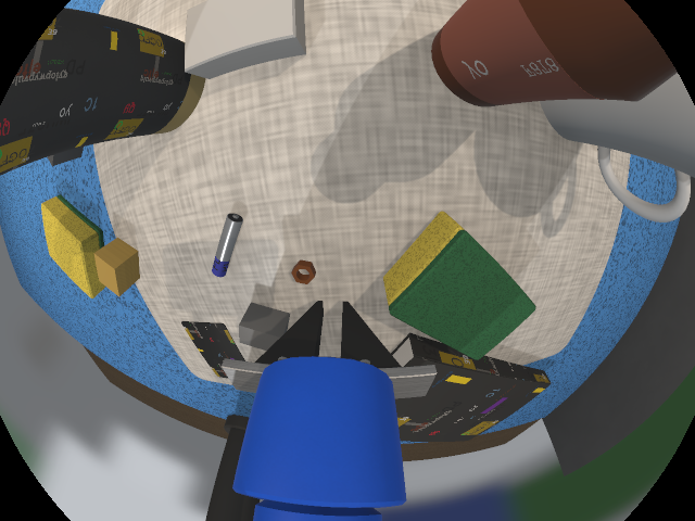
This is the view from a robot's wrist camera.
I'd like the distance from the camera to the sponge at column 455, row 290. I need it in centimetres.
That's 11.0 centimetres.
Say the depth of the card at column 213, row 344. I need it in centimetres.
19.0 centimetres from the camera.
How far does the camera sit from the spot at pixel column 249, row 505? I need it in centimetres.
It's 16.8 centimetres away.
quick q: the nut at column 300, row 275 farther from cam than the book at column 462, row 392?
Nope
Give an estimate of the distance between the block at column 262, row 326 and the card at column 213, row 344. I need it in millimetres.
They're about 90 millimetres apart.
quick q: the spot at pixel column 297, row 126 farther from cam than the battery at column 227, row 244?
Nope
